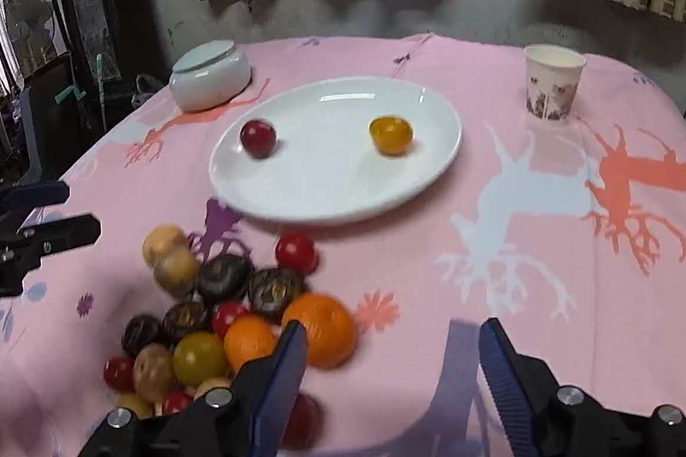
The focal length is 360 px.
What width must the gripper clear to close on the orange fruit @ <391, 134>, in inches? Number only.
1.6
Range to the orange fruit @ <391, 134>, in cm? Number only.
33.2
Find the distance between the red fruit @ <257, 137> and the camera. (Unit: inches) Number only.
13.7
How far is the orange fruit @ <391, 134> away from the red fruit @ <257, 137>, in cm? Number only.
14.1
